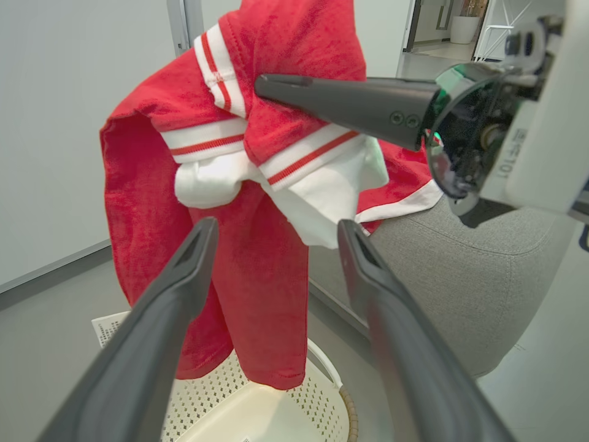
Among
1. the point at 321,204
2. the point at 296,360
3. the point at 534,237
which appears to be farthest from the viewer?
the point at 534,237

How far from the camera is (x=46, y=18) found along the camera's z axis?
466 mm

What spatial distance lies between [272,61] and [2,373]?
0.78 m

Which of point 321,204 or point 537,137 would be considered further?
point 321,204

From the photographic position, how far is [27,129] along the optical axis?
0.52 m

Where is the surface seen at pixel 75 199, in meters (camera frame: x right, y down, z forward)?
(-0.496, -0.049, 0.635)

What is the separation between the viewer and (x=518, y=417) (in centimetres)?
53.8

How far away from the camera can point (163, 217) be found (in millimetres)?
178

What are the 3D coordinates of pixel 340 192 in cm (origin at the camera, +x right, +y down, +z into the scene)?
(2.1, -1.3, 14.0)

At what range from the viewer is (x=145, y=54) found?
613mm

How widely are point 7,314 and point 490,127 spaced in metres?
0.93

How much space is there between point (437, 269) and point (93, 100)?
0.70 meters

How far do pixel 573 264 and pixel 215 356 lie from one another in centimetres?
102.4

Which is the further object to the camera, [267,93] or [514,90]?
[267,93]

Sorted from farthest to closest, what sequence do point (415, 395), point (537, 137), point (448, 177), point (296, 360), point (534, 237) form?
point (534, 237) → point (296, 360) → point (448, 177) → point (537, 137) → point (415, 395)

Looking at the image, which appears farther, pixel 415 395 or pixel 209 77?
pixel 209 77

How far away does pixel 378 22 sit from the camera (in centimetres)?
110.9

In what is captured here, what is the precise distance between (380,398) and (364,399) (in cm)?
3.1

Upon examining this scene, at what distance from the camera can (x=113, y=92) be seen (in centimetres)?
59.9

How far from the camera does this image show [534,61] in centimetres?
8.9

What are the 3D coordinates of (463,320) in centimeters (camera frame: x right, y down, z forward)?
(22.1, 12.9, 41.0)

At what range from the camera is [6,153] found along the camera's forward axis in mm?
507
